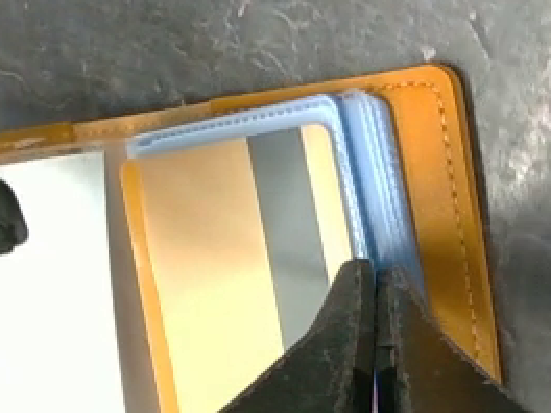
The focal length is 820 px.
The distance between the lens and point x=111, y=149 is 187mm.
By my estimate, point x=393, y=345 is 103mm from the camera.
Between point x=430, y=174 and point x=291, y=336, the one lying at greater depth is point x=291, y=336.
In camera coordinates, point x=357, y=203 has a depth of 151mm.
The distance between the camera and point x=470, y=21 comes out to 137mm.
Straight-line distance, point x=357, y=203 to point x=393, y=345: 51mm.
From the viewpoint of this photo, point x=524, y=38 is 131mm away.
